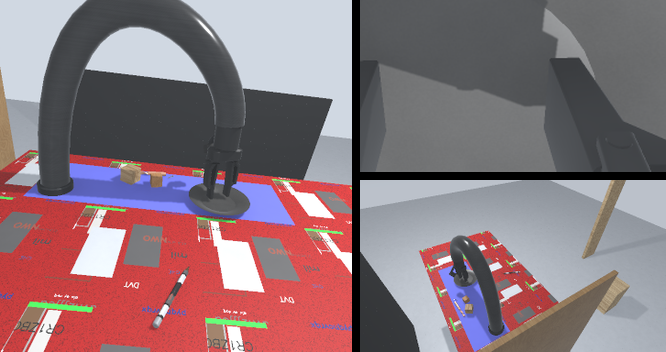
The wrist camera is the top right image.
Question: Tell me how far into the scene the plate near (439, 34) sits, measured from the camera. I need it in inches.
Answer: ~4.7 inches

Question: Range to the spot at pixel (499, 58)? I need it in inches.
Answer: ~5.0 inches

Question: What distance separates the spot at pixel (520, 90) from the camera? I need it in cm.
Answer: ~13.3 centimetres

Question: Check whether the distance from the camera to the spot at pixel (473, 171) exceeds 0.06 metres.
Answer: yes

